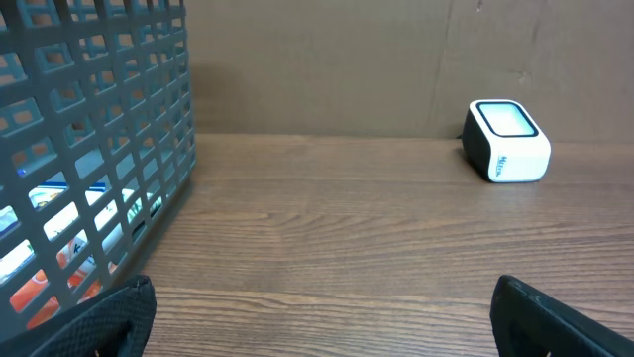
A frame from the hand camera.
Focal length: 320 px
I need the actual distance from the packs at (59, 233) to the scanner at (505, 141), not the on-screen one. [centimetres]
about 50.0 cm
Which one is deeper in the image, pixel (361, 157) or the scanner at (505, 141)?
pixel (361, 157)
Pixel (357, 219) is how far from the camera in centimetres?
about 39.8 cm
